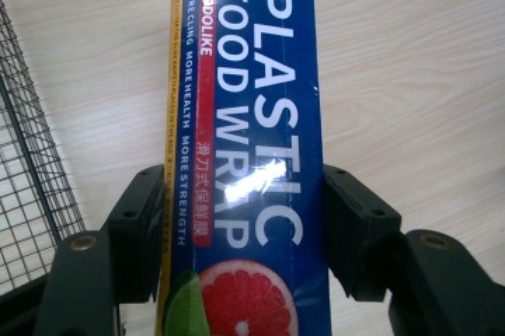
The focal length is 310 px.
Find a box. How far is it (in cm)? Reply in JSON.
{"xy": [244, 276], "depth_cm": 8.0}
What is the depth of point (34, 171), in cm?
17.4
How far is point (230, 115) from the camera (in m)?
0.091
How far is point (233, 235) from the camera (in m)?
0.083
